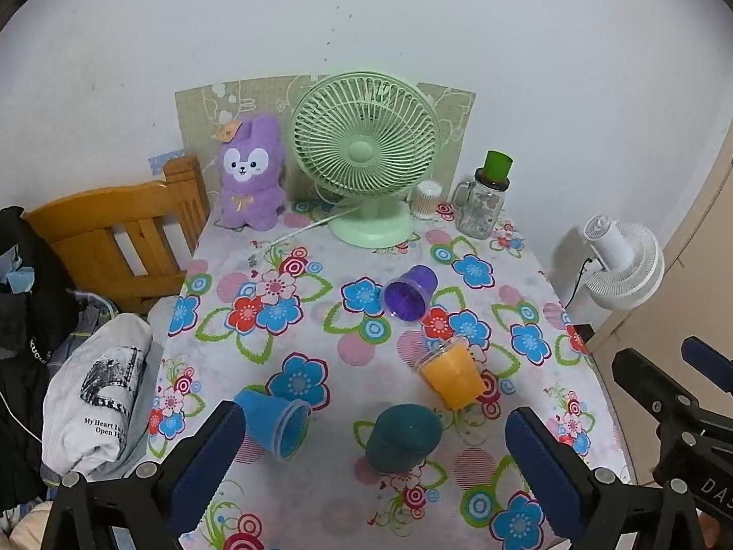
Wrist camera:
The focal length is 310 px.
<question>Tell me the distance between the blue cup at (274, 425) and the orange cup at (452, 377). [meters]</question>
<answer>The vector from the blue cup at (274, 425) to the orange cup at (452, 377) has a length of 0.219 m.</answer>
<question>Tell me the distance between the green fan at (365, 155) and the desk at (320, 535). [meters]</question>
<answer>The vector from the green fan at (365, 155) to the desk at (320, 535) has a length of 0.482 m.</answer>
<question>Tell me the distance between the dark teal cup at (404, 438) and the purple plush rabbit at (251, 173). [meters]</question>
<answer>The vector from the dark teal cup at (404, 438) to the purple plush rabbit at (251, 173) has a length of 0.507 m.</answer>
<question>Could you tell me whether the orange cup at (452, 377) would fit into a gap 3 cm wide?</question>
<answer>no</answer>
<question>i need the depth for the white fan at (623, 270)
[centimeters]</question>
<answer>The depth of the white fan at (623, 270) is 67.5 cm.</answer>
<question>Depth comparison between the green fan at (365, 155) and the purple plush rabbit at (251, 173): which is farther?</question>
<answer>For the green fan at (365, 155) versus the purple plush rabbit at (251, 173), the deeper object is the purple plush rabbit.</answer>
